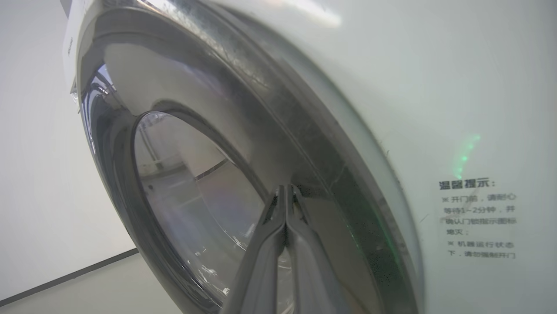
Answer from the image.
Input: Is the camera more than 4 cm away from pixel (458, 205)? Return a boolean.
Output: true
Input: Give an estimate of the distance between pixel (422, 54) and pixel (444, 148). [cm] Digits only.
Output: 3.5
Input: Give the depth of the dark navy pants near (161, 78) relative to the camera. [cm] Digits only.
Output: not in view
